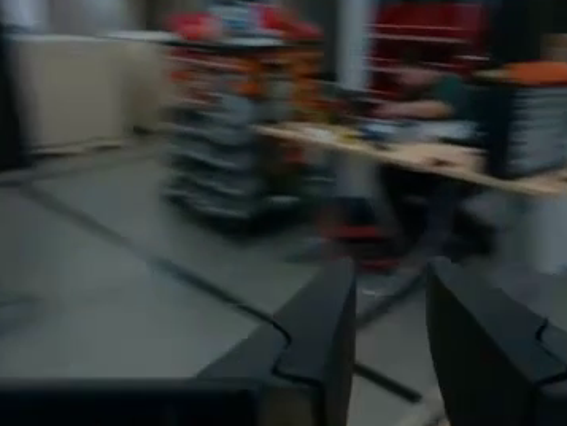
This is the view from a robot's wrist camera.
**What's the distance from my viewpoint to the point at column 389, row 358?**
That's 2.30 m.

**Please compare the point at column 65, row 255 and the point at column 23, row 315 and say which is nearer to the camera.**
The point at column 23, row 315 is nearer.

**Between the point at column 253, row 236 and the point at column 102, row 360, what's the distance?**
It comes to 1.44 m.

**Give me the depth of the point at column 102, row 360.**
2.41 m.

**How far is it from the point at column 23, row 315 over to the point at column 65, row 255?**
It's about 0.69 m.

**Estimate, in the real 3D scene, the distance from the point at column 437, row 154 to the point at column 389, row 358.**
roughly 1.02 m

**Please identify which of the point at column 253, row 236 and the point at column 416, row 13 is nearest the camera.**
The point at column 253, row 236, it seems.

